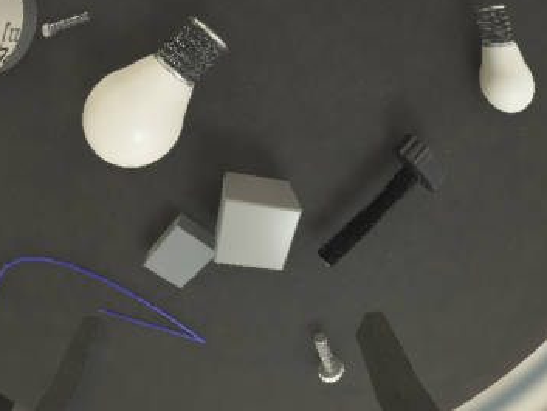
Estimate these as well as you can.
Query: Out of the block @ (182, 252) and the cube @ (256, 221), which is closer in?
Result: the cube
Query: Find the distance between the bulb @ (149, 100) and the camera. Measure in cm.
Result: 10.7 centimetres
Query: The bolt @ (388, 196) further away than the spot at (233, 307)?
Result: no
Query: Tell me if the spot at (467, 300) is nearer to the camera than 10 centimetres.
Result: no
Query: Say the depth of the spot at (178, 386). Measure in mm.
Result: 292 millimetres
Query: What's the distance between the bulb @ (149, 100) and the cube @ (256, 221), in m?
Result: 0.079 metres
